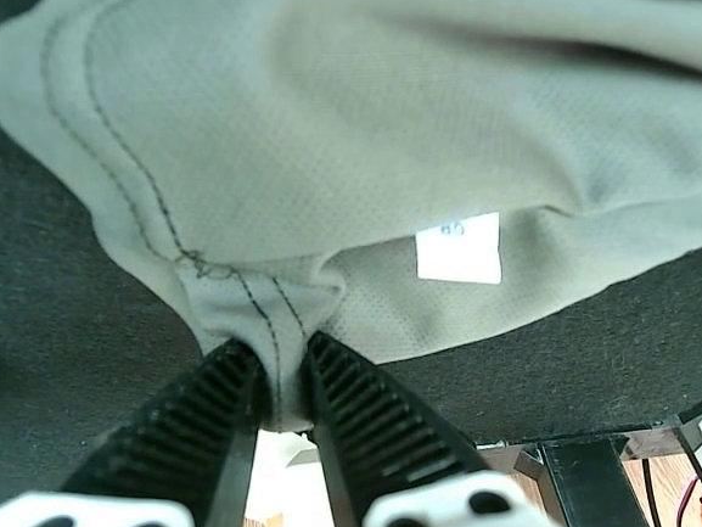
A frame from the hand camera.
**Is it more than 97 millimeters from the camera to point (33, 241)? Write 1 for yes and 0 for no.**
1

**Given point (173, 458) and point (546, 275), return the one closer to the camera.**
point (173, 458)

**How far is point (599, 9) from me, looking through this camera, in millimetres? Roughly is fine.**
137

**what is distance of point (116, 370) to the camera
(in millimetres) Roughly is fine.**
190

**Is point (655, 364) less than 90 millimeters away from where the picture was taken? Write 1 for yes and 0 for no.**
0

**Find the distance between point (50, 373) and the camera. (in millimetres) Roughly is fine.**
190

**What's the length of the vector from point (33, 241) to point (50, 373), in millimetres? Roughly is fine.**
62

